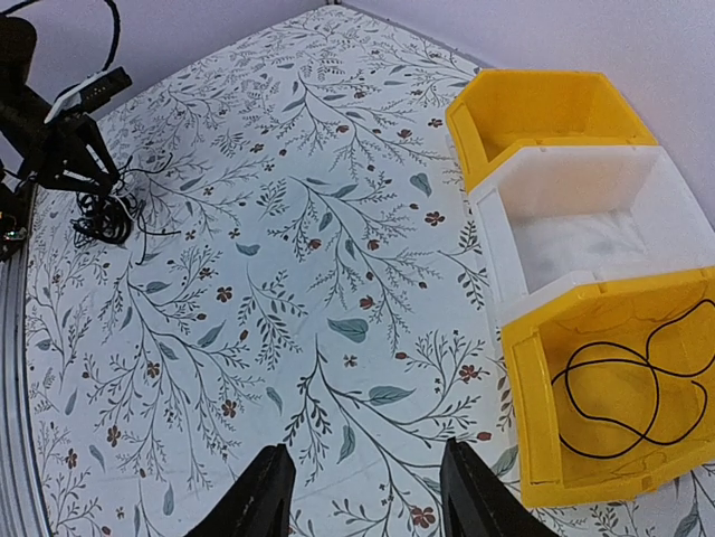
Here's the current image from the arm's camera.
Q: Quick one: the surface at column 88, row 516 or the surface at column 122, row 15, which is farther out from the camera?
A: the surface at column 122, row 15
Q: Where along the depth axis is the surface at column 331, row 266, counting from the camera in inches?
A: approximately 12.8in
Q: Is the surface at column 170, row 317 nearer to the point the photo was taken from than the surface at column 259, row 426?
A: no
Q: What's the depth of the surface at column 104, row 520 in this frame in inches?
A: approximately 8.8in
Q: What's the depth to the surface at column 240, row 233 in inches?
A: approximately 14.3in
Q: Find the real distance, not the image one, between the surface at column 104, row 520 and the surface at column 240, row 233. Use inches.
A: approximately 11.9in
